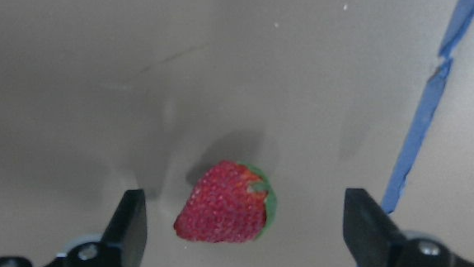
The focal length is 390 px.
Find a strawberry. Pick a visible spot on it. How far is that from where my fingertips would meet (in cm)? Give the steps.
Where the fingertips would meet: at (244, 203), depth ≈ 15.9 cm
Strawberry: at (231, 205), depth ≈ 13.7 cm
Ahead = object depth − fingertip depth = 13.7 − 15.9 = -2.2 cm
Right of the fingertips ≈ -0.6 cm
Down from the fingertips ≈ -0.5 cm
Distance = √(ahead² + right² + down²) = √((-2.2)² + (-0.6)² + (-0.5)²) = 2.3 cm
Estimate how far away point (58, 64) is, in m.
0.12
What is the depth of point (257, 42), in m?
0.13
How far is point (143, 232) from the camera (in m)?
0.14
